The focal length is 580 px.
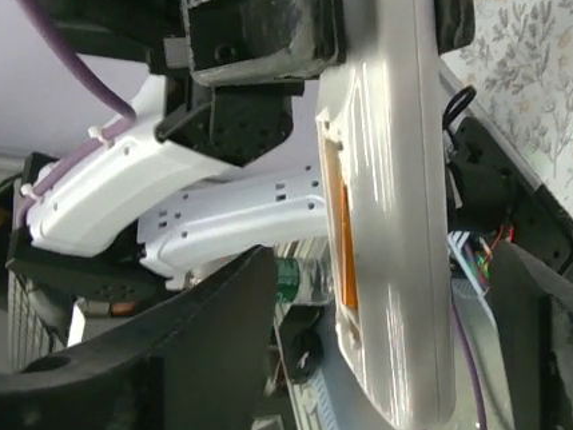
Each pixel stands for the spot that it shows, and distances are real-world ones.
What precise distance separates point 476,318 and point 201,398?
0.49 meters

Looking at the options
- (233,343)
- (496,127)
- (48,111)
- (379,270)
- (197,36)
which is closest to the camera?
(233,343)

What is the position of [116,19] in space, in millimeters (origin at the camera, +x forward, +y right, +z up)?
(258, -71, 84)

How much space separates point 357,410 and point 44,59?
54.7 cm

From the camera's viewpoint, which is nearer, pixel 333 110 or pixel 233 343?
pixel 233 343

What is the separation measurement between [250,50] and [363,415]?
0.63 metres

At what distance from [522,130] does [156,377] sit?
48.6cm

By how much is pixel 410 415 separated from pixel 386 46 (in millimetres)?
86

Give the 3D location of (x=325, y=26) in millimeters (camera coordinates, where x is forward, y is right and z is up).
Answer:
(107, 7, 36)

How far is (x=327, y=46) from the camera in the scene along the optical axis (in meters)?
0.11

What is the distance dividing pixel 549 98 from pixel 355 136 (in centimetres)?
40.7

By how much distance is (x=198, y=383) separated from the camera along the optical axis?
3.59 inches

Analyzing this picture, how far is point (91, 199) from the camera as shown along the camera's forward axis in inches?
16.23

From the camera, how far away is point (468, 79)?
58.1 centimetres

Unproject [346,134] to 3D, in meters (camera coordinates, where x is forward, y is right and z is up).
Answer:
(0.132, 0.014, 0.019)

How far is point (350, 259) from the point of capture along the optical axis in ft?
0.47

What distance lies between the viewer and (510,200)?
0.48 meters

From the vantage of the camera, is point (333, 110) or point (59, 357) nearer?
point (59, 357)

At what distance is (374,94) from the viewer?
120 millimetres

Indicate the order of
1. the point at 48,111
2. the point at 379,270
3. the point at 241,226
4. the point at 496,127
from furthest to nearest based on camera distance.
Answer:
1. the point at 48,111
2. the point at 496,127
3. the point at 241,226
4. the point at 379,270

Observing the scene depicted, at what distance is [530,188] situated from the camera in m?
0.48

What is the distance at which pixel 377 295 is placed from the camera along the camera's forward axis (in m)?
0.14

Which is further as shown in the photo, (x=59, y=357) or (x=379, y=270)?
(x=379, y=270)
